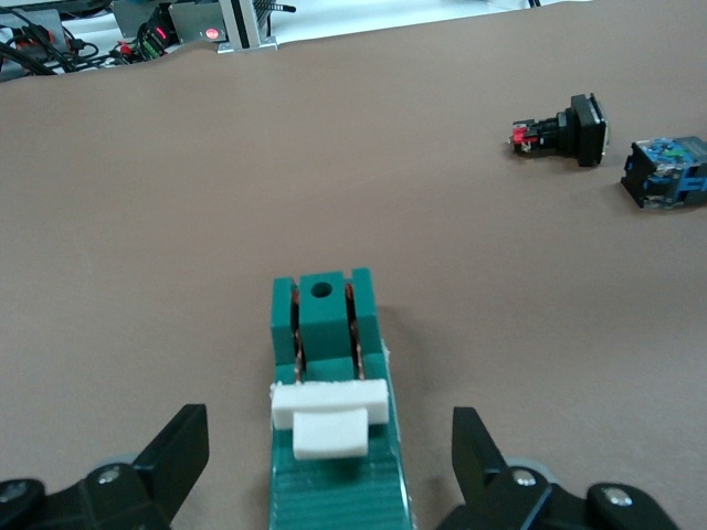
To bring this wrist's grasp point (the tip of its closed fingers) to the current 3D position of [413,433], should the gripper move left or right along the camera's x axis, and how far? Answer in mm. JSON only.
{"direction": "right", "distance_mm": 33}

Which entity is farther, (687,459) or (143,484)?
(687,459)

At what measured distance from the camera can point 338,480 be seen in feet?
0.444

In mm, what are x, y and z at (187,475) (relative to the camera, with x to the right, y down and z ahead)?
(-53, 64, 133)

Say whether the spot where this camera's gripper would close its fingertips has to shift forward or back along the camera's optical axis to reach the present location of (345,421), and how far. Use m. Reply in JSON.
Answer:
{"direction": "back", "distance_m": 0.030}

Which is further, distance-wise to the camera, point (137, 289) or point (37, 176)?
point (37, 176)

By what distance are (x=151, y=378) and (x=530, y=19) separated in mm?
643

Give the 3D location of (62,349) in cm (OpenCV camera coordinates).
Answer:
(-15.6, 4.2, 22.4)

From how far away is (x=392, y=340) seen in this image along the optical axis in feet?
0.687

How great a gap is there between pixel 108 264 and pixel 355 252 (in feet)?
0.522

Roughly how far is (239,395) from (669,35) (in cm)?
59.6

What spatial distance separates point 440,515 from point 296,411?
66mm

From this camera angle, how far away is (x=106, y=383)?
0.674ft

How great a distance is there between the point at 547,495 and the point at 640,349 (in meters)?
0.127

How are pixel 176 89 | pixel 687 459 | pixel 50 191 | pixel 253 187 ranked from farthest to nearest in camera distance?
pixel 176 89, pixel 50 191, pixel 253 187, pixel 687 459

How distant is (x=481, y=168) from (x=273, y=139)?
0.184 meters

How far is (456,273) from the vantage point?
239 mm

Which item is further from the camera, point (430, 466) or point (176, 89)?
point (176, 89)

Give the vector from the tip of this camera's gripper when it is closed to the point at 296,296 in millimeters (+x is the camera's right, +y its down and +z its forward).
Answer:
(-15, -51, 15)

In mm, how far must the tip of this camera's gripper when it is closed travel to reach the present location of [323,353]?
30

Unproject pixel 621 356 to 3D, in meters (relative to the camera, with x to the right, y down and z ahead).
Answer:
(0.119, 0.039, 0.191)

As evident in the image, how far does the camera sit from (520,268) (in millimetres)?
237

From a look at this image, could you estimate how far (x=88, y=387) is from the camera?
0.672 feet

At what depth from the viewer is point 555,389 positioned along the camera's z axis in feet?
0.599

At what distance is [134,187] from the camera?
342 millimetres

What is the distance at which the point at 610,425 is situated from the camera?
169mm

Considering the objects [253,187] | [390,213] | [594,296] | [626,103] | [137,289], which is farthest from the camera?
[626,103]
